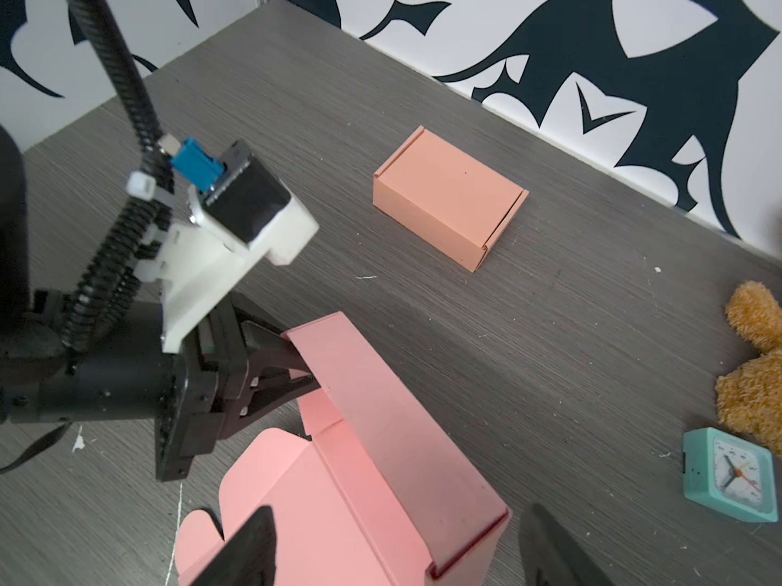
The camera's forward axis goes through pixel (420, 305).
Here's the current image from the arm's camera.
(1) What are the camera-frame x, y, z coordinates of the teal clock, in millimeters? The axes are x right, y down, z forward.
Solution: (291, 127, 321)
